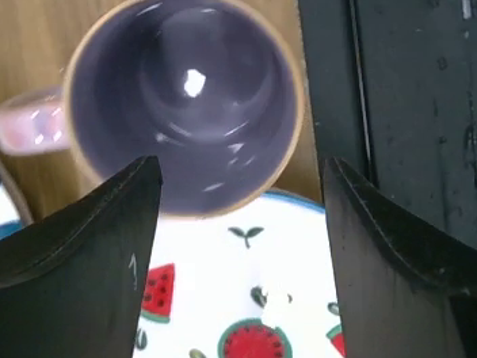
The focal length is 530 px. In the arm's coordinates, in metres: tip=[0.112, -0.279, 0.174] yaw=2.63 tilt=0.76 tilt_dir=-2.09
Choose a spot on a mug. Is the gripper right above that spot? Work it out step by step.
Mug: pixel (183, 77)
Going straight down, the gripper lands at: (250, 101)
Offset right in the image ≈ -0.035 m
Offset up in the image ≈ 0.015 m
Image right, in the arm's axes = (cos(yaw), sin(yaw)) = (cos(2.63), sin(2.63)) = (-0.872, 0.490)
Image up, in the arm's axes = (-sin(yaw), cos(yaw)) = (-0.490, -0.872)
Move = offset right · image right + offset up · image up = -0.035 · (-0.872, 0.490) + 0.015 · (-0.490, -0.872) = (0.023, -0.030) m
Goal = tip + move = (0.112, -0.279) + (0.023, -0.030) = (0.135, -0.309) m
Distance to move = √(0.023² + (-0.030)²) = 0.038 m
Lined up (within 0.02 m)? 0.038 ≥ 0.02, so no
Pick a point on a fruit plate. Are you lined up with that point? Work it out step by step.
Fruit plate: pixel (240, 339)
Going straight down, the gripper lands at: (250, 101)
Offset right in the image ≈ -0.005 m
Offset up in the image ≈ -0.131 m
Image right, in the arm's axes = (cos(yaw), sin(yaw)) = (cos(2.63), sin(2.63)) = (-0.872, 0.490)
Image up, in the arm's axes = (-sin(yaw), cos(yaw)) = (-0.490, -0.872)
Move = offset right · image right + offset up · image up = -0.005 · (-0.872, 0.490) + (-0.131) · (-0.490, -0.872) = (0.069, 0.112) m
Goal = tip + move = (0.112, -0.279) + (0.069, 0.112) = (0.181, -0.167) m
Distance to move = √(0.069² + 0.112²) = 0.132 m
Lined up (within 0.02 m)? 0.132 ≥ 0.02, so no
